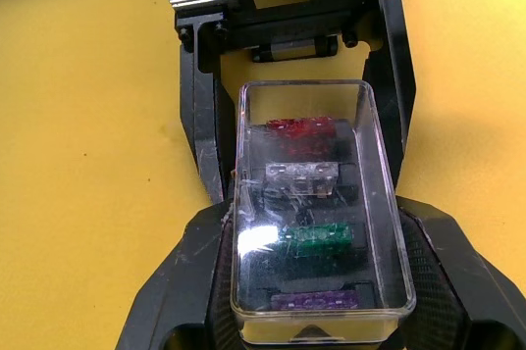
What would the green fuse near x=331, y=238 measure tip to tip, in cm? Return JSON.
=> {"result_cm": 1.7}
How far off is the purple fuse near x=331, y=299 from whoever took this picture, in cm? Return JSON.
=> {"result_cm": 8.0}
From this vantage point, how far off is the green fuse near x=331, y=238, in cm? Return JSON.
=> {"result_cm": 8.8}
